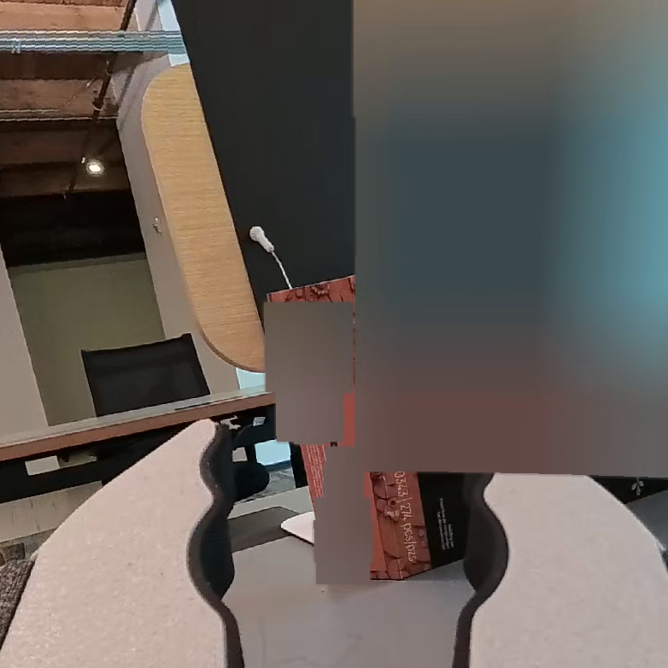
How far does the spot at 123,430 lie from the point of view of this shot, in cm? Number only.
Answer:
172.4
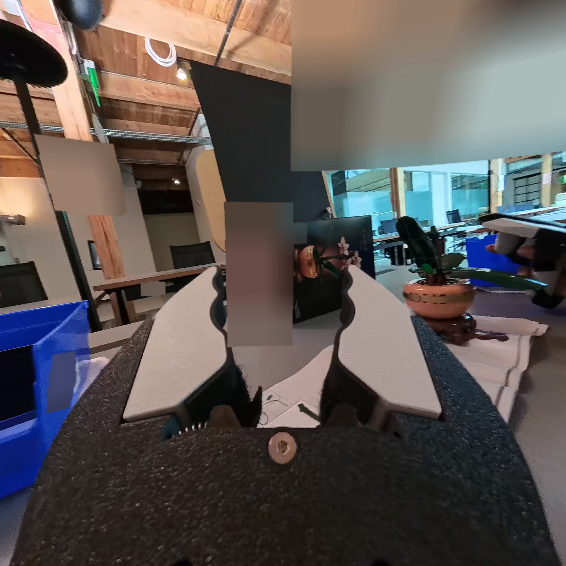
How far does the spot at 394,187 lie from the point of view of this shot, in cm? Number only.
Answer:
464.6
